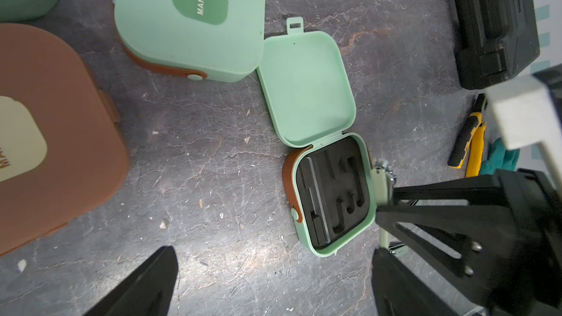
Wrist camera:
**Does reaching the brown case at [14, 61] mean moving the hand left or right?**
Relative to the gripper, the brown case at [14, 61] is on the left.

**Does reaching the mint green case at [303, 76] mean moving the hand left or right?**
Relative to the gripper, the mint green case at [303, 76] is on the right.

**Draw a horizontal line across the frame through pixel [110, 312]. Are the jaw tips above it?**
Yes.

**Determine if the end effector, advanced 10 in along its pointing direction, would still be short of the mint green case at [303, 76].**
no

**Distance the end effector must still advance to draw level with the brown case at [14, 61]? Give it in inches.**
Along where the gripper points, the separation between its tips and the brown case at [14, 61] is 2.3 in.

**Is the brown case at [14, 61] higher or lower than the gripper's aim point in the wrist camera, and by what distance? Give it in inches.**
Seen from the wrist camera, the brown case at [14, 61] sits off the gripper axis vertically, at 2.7 in up.

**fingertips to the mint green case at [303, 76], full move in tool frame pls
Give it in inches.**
In the gripper's frame, the offset from the fingertips to the mint green case at [303, 76] is 1.3 in right, 1.4 in up and 7.0 in forward.

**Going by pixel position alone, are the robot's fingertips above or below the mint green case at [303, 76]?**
The robot's fingertips appear below the mint green case at [303, 76] in the image.

